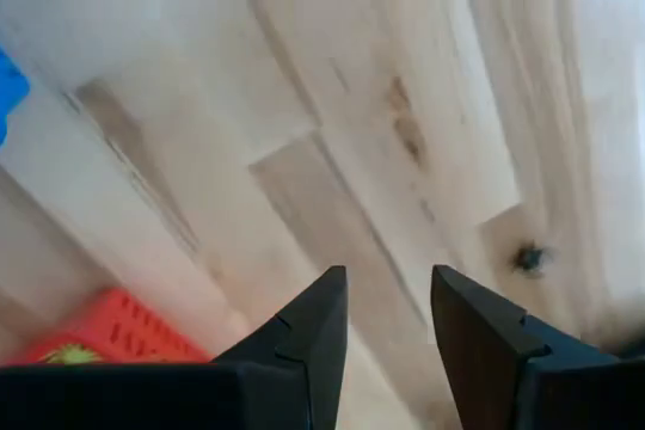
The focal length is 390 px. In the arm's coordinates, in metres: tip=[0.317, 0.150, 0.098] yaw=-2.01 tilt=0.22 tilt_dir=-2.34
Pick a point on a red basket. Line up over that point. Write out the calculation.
Red basket: pixel (116, 333)
Spot straight below the gripper: (336, 167)
Error right in the picture ≈ -0.106 m
Error up in the picture ≈ -0.056 m
Picture right, in the arm's axes = (cos(yaw), sin(yaw)) = (cos(-2.01), sin(-2.01)) = (-0.425, -0.905)
Picture up, in the arm's axes = (-sin(yaw), cos(yaw)) = (0.905, -0.425)
Move = error right × picture right + error up × picture up = -0.106 × (-0.425, -0.905) + (-0.056) × (0.905, -0.425) = (-0.006, 0.120) m
Target = tip + move = (0.317, 0.150) + (-0.006, 0.120) = (0.311, 0.270) m
Length of the move = √((-0.006)² + 0.120²) = 0.120 m
Lined up before moving (within 0.02 m)? 0.120 ≥ 0.02, so no
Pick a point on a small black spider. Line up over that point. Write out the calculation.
Small black spider: pixel (533, 256)
Spot straight below the gripper: (336, 167)
Error right in the picture ≈ 0.136 m
Error up in the picture ≈ -0.074 m
Picture right, in the arm's axes = (cos(yaw), sin(yaw)) = (cos(-2.01), sin(-2.01)) = (-0.425, -0.905)
Picture up, in the arm's axes = (-sin(yaw), cos(yaw)) = (0.905, -0.425)
Move = error right × picture right + error up × picture up = 0.136 × (-0.425, -0.905) + (-0.074) × (0.905, -0.425) = (-0.125, -0.092) m
Target = tip + move = (0.317, 0.150) + (-0.125, -0.092) = (0.192, 0.058) m
Length of the move = √((-0.125)² + (-0.092)²) = 0.155 m
Lined up before moving (within 0.02 m)? 0.155 ≥ 0.02, so no
